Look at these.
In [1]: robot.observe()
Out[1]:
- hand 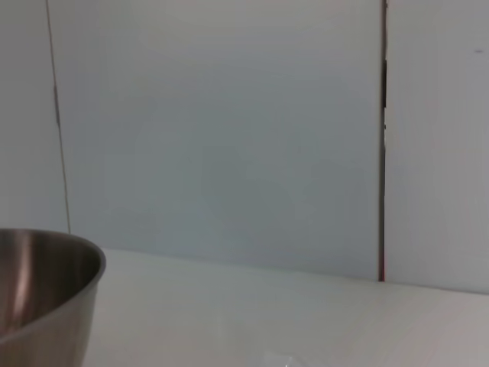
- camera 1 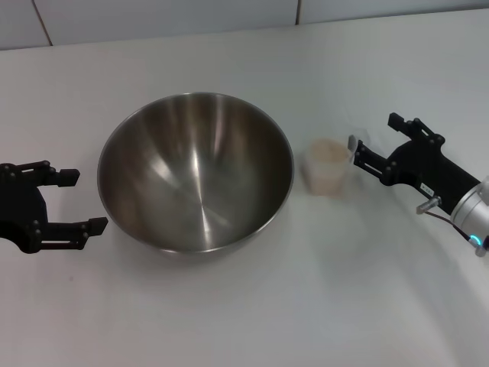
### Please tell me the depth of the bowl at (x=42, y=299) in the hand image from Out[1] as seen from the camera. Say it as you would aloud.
Thirty-one centimetres

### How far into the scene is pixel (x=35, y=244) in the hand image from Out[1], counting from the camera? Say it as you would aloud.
Thirty-two centimetres

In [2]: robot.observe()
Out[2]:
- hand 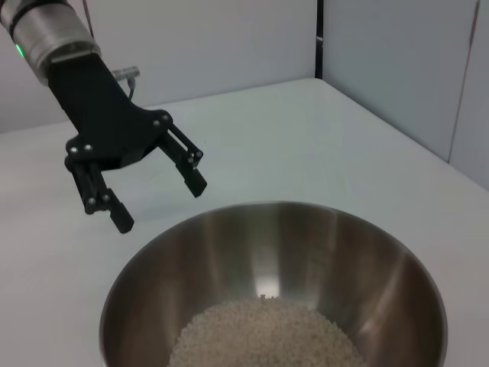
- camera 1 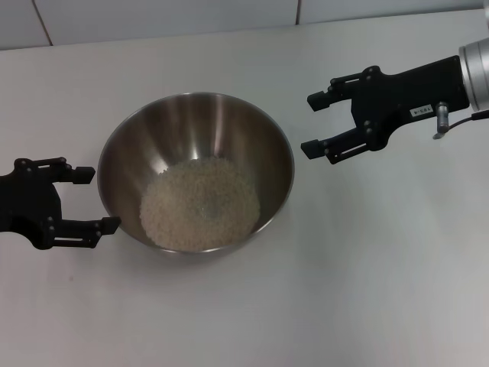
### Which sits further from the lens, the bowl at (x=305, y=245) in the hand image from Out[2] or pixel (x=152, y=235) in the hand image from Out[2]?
Pixel (x=152, y=235) in the hand image from Out[2]

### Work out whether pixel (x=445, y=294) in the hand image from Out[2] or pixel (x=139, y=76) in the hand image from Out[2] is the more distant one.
Pixel (x=139, y=76) in the hand image from Out[2]

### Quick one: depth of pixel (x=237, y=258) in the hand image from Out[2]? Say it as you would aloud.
Forty-one centimetres

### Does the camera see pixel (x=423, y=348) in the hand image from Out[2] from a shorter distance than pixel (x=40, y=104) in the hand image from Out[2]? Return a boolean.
True

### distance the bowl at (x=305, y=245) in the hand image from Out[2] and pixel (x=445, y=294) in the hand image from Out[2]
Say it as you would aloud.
Fourteen centimetres

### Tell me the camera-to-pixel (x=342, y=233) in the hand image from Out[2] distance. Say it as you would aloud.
Thirty-eight centimetres

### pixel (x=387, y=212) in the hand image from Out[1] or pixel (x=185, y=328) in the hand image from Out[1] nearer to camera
Pixel (x=185, y=328) in the hand image from Out[1]

